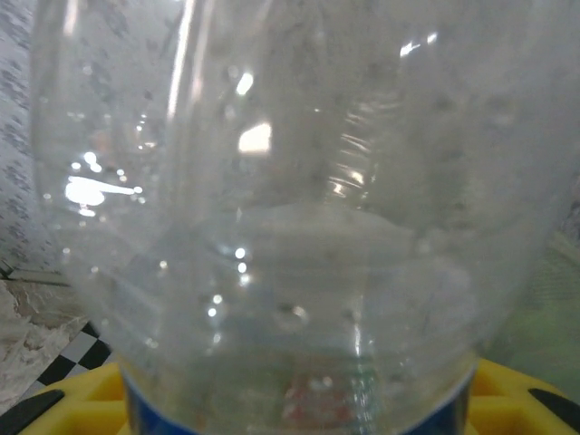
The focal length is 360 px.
Estimate how far from the lens pixel (52, 416) is. Reply in plain English. Measured from the camera, pixel (52, 416) is 0.056 m away.
What's the camera's distance to pixel (566, 252)? Reply in plain English. From the lens, pixel (566, 252) is about 0.214 m away.
How far does the camera sit from pixel (26, 15)? Reply in plain English. In this image, the depth of pixel (26, 15) is roughly 0.342 m.
Tell me which of pixel (489, 377) and pixel (67, 374) is more distant from the lens. Reply in plain English. Seen from the camera, of pixel (489, 377) and pixel (67, 374) the further one is pixel (67, 374).
Quick one: depth of pixel (21, 374)? Reply in plain English. The image puts pixel (21, 374) at a depth of 0.544 m.
